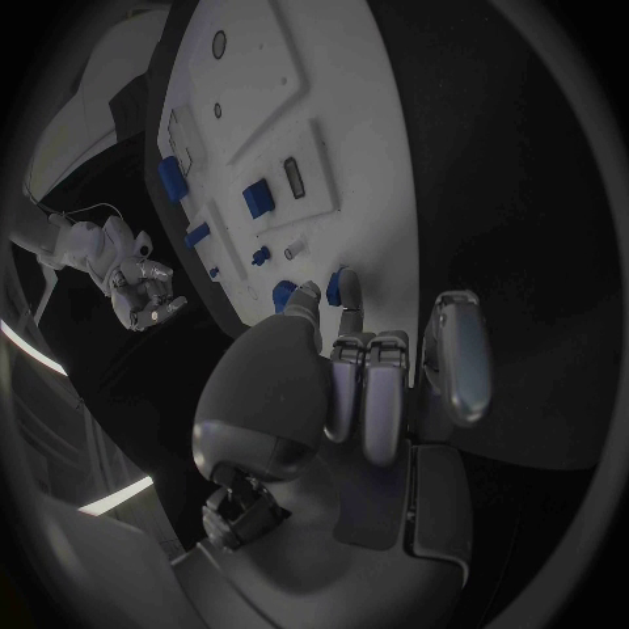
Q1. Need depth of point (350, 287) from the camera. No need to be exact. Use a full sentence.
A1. Looking through the camera, point (350, 287) is about 13 centimetres away.

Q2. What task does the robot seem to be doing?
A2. Handling small parts on a board

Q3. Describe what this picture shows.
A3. A dim fisheye view shows a grey robotic hand reaching toward a light-coloured surface with blue pieces and flat panels with holes, while another robot arm is visible at the left.

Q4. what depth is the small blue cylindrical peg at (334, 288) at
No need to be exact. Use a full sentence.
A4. The small blue cylindrical peg at (334, 288) is at a depth of 14 centimetres.

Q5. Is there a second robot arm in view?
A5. Yes, another robot arm can be seen on the left side.

